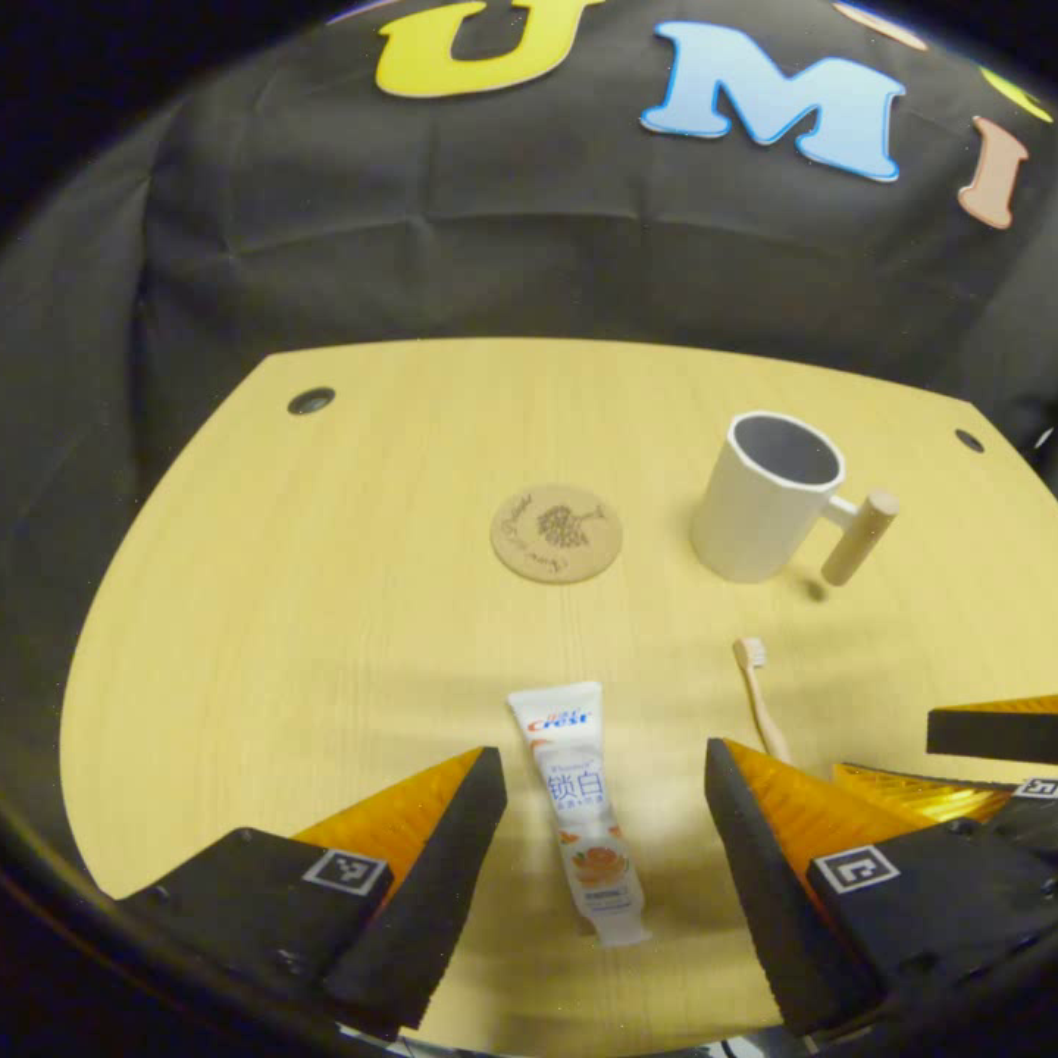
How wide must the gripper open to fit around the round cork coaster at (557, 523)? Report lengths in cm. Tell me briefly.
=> My estimate is 8.9 cm.
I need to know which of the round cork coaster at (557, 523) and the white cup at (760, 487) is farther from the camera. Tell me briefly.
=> Looks like the round cork coaster.
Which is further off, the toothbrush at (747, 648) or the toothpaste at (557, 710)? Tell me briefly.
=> The toothbrush is the farther one.
